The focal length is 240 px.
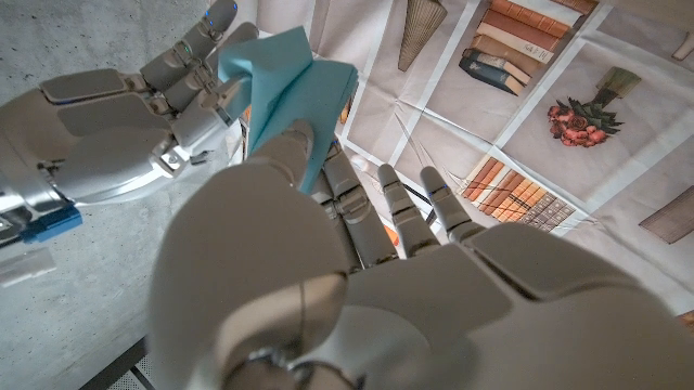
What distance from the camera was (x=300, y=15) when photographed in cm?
59.2

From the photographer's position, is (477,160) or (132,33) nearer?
(477,160)

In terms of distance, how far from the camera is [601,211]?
0.433m

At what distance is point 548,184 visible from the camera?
0.460m

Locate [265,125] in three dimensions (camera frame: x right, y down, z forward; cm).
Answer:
(-4.5, -4.1, 14.2)

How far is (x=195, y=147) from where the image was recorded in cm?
15.2

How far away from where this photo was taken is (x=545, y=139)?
0.437m

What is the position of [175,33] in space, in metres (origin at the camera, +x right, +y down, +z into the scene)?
(-0.458, -0.426, 0.664)

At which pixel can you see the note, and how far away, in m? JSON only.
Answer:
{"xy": [291, 92], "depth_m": 0.144}

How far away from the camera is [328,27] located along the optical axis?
569 millimetres

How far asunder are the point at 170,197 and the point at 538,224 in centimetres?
113.7

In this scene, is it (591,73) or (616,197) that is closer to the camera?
(591,73)

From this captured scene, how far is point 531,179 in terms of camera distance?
0.470 m

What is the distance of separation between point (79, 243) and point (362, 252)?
1002 mm

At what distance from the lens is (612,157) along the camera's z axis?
400 mm

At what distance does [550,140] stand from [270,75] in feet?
1.684

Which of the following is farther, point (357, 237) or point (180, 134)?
point (180, 134)

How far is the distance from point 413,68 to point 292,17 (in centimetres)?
33.6
